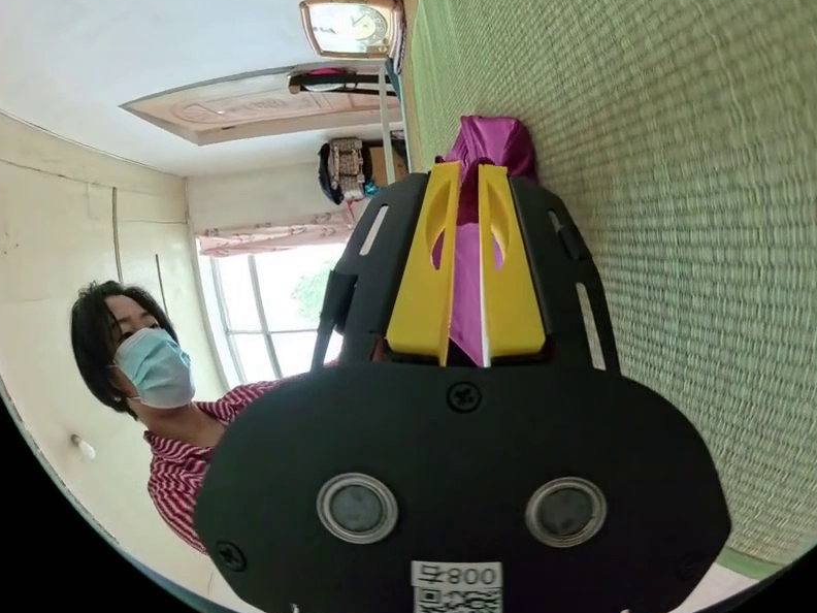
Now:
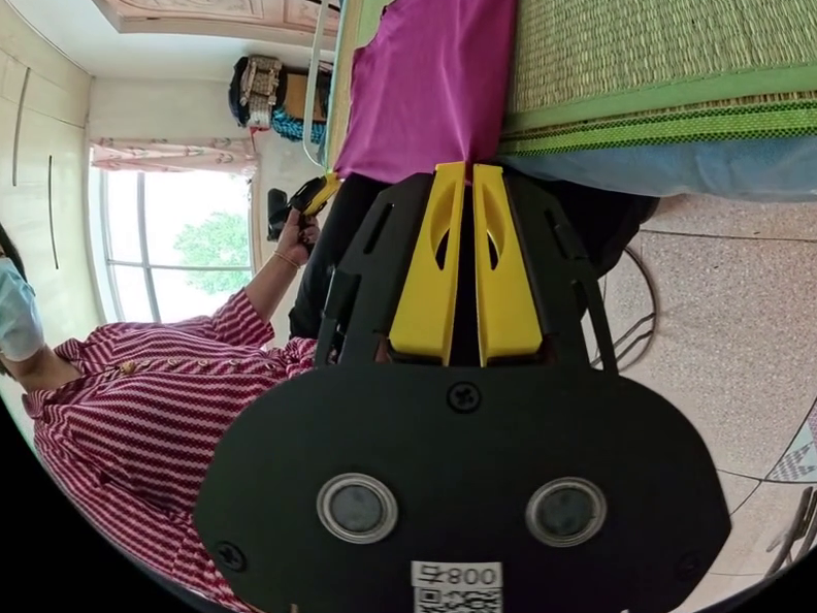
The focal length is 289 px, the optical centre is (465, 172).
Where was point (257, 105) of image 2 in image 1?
[348, 185]
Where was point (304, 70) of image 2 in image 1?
[381, 143]
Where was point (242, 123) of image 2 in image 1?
[338, 202]
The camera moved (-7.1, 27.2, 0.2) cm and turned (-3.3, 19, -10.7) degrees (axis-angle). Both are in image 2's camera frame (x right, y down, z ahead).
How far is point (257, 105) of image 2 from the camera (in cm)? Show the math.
Match in image 1: (348, 185)
Lens distortion: too large to triangulate
Estimated depth ~ 201.7 cm
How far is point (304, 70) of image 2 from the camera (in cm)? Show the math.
Match in image 1: (381, 143)
Lens distortion: too large to triangulate
Estimated depth ~ 242.1 cm
